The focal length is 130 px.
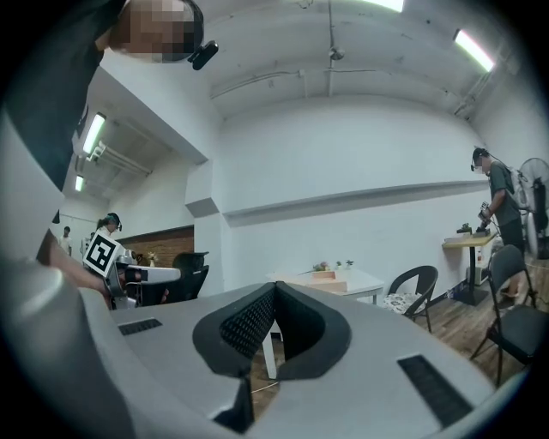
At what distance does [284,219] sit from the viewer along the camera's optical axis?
139.7 cm

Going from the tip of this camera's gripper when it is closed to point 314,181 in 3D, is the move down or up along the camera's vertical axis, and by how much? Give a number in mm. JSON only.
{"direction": "up", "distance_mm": 430}

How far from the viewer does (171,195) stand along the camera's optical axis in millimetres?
1717

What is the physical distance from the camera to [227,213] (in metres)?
1.420

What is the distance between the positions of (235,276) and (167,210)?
1483 millimetres

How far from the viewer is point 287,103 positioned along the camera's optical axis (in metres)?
1.542

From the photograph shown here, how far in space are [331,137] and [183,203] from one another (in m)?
2.120

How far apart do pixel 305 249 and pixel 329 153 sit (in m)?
1.065

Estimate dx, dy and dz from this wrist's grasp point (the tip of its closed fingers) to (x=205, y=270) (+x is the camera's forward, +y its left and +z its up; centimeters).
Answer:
(96.4, 64.1, -42.5)

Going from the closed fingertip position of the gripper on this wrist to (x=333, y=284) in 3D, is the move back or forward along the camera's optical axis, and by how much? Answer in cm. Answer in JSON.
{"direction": "forward", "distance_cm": 54.0}

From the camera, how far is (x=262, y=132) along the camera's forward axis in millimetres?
1506

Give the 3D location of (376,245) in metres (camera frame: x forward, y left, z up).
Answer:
(1.135, -1.042, -0.277)

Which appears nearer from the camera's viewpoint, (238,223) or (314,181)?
(314,181)

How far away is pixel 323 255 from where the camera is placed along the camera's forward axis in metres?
1.240

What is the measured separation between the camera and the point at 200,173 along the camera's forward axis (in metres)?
1.368

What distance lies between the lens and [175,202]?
166.3cm

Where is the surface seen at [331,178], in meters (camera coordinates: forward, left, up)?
(1.210, -0.560, 0.403)

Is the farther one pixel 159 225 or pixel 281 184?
pixel 159 225

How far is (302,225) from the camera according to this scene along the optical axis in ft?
4.409

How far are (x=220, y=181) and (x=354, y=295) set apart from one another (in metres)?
1.639

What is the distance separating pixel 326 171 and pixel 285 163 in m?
0.445

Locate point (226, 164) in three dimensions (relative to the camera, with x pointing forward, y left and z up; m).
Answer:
(1.525, 0.631, 0.700)

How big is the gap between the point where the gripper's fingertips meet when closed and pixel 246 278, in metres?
1.435

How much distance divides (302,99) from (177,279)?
7.838ft
